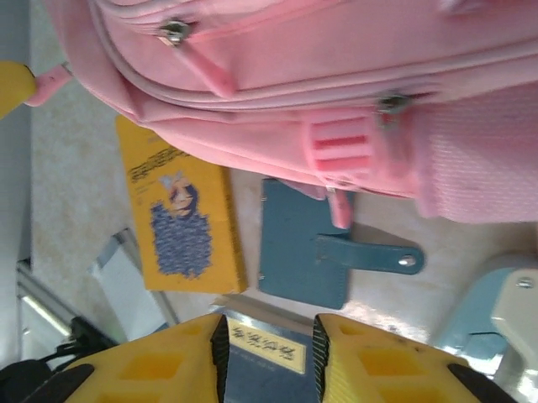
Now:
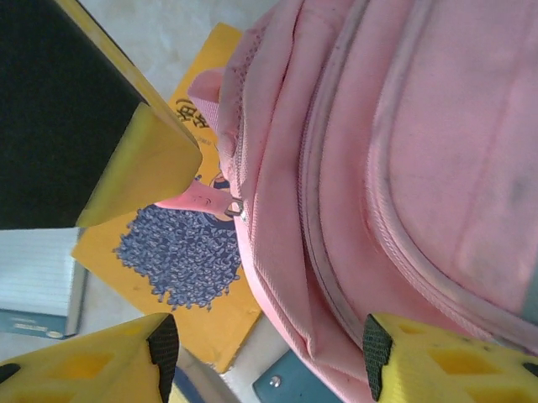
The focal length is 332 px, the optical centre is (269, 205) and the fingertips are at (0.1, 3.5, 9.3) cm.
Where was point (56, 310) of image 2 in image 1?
[160, 322]
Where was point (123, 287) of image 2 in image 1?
[174, 286]
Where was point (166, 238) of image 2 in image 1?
[173, 246]
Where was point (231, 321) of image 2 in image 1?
[225, 262]
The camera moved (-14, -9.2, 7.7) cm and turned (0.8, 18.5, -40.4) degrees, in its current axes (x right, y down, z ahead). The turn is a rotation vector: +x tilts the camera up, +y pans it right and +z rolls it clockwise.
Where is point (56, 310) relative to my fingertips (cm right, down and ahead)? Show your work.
In image 1: (160, 322)
Lens distortion: small
With the camera's turn undone = (160, 322) rotated by (-0.8, -18.5, 40.4) degrees = (-39, 190)
Parallax in y = 190 - 310 = -120 px
Pixels from centre = 190 - 205 = -15 px
Depth = (focal length · move down - pixels from centre · move ahead) / parallax = (332 · (-9.2) - (-15) · 7.7) / (-120) = (-3054.4 - (-115.5)) / (-120) = -2938.9 / (-120) = 24.5 cm
Right of the camera ≈ -15.9 cm
Down from the camera ≈ 7.9 cm
From the fingertips = (right, down, depth) - fingertips = (-15.9, 7.9, 24.5) - (0.1, 3.5, 9.3) = (-16.0, 4.4, 15.2) cm
Would closing now pinch that exact spot? no
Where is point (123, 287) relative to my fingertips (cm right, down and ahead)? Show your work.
In image 1: (174, 286)
Lens distortion: small
With the camera's turn undone = (174, 286) rotated by (-0.8, -18.5, 40.4) degrees = (10, 169)
Parallax in y = 169 - 287 = -118 px
Pixels from centre = 169 - 205 = -36 px
Depth = (focal length · move down - pixels from centre · move ahead) / parallax = (332 · (-9.2) - (-36) · 7.7) / (-118) = (-3054.4 - (-277.2)) / (-118) = -2777.2 / (-118) = 23.5 cm
Right of the camera = (x - centre x) · depth / focal length = (123 - 269) · 23.5 / 332 = -10.3 cm
Down from the camera = (y - centre y) · depth / focal length = (287 - 205) · 23.5 / 332 = 5.8 cm
From the fingertips = (right, down, depth) - fingertips = (-10.3, 5.8, 23.5) - (0.1, 3.5, 9.3) = (-10.4, 2.3, 14.2) cm
Would closing now pinch that exact spot? no
